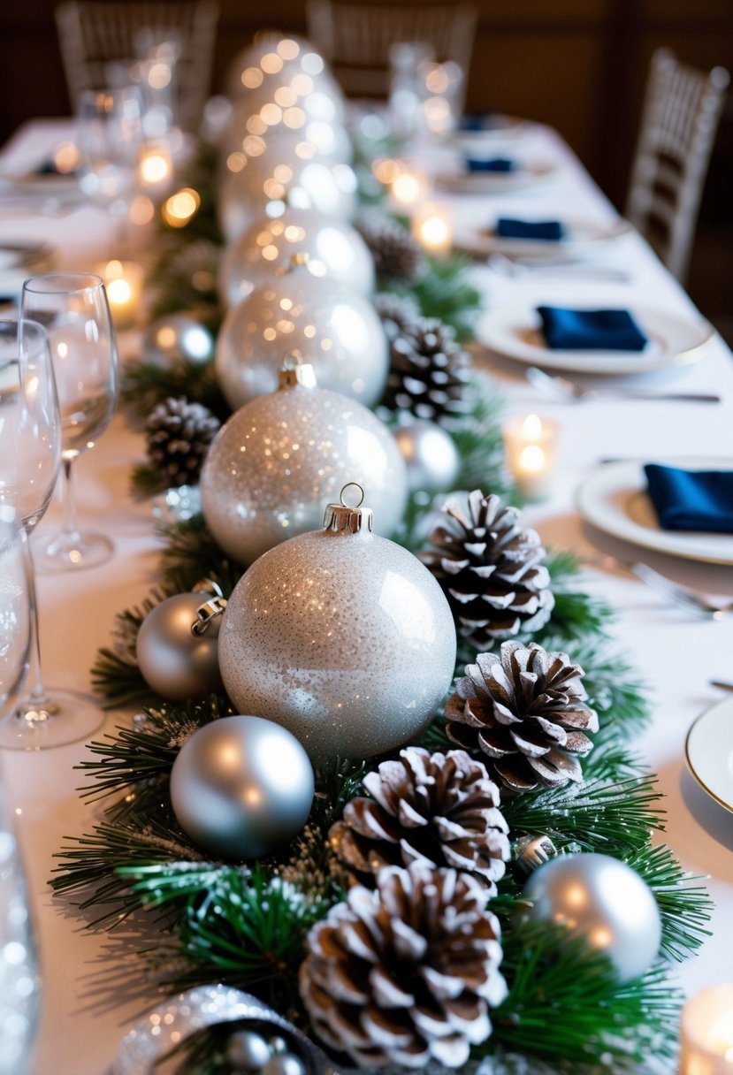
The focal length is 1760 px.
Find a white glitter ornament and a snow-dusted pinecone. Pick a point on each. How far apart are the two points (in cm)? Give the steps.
White glitter ornament: at (339, 640), depth ≈ 88.7 cm
Snow-dusted pinecone: at (425, 818), depth ≈ 83.9 cm
Difference across the image ≈ 9.2 cm
Depth difference = 88.7 - 83.9 = 4.8 cm
Straight-line distance = √(difference across the image² + depth difference²) = √(9.2² + 4.8²) = 10.4 cm
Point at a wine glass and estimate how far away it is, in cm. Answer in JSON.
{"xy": [76, 392], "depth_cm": 112.4}
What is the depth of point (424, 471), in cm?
122.2
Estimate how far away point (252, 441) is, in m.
1.04
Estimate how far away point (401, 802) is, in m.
0.83
